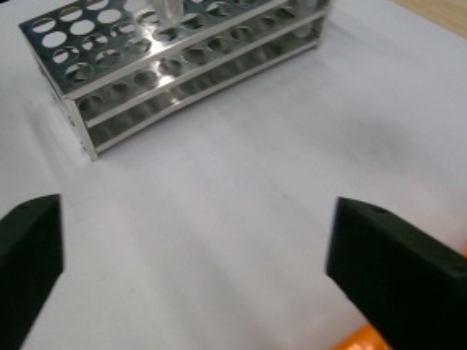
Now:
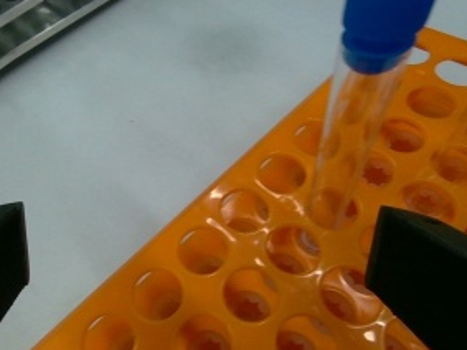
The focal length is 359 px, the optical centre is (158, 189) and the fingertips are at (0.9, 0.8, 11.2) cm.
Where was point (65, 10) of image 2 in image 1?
[241, 68]
